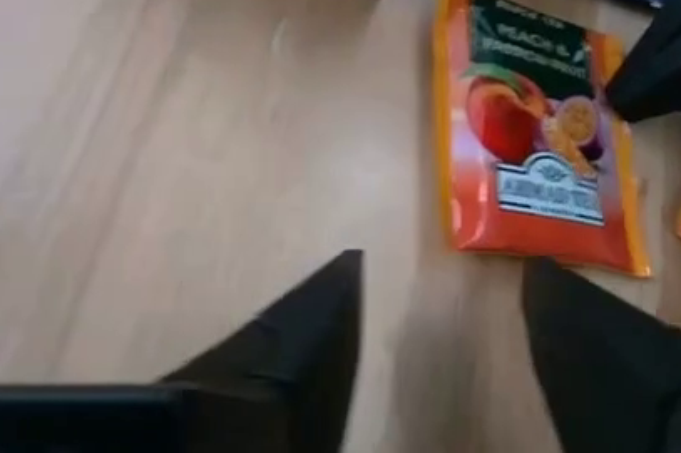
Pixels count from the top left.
distance from camera to the packet at <537, 183>? A rough figure will do. Tell me briefly. Answer: I'd estimate 14 centimetres.
Does the end effector have to travel left to line up with the packet at <537, 183>? (yes/no) Answer: No
